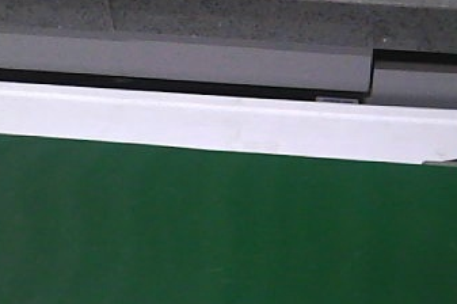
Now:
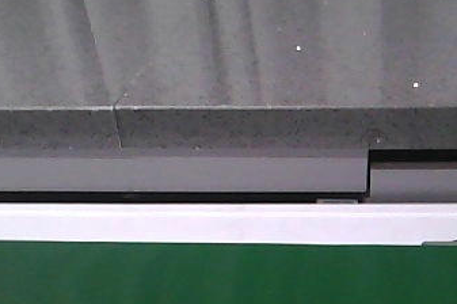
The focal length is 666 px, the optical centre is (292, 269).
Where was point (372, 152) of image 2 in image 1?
[377, 52]
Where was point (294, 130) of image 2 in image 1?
[298, 24]
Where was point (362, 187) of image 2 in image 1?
[364, 87]
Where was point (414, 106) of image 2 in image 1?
[425, 5]
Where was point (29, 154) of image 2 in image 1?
[15, 30]
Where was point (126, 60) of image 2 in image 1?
out of view
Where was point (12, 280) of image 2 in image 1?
[7, 178]
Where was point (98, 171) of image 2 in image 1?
[89, 53]
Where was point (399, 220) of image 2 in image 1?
[399, 126]
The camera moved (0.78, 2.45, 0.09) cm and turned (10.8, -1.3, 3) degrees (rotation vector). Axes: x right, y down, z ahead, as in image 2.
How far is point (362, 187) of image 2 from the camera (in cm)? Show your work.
Match in image 1: (364, 87)
Lens distortion: small
With the camera's turn undone = (364, 87) rotated by (-10.8, 1.3, -3) degrees = (371, 213)
Shift in y = 213 - 187 = 26 px
Pixels from centre = 213 - 269 = -56 px
Depth = (focal length * move down - pixels from centre * move ahead) / shift = (666 * 2.45 - (-56) * 0.09) / 26 = (1631.7 - (-5.04)) / 26 = 1636.74 / 26 = 63.0 cm
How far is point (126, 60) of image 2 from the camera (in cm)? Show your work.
Match in image 1: out of view, so can't triangulate
Depth by eye: about 67.8 cm
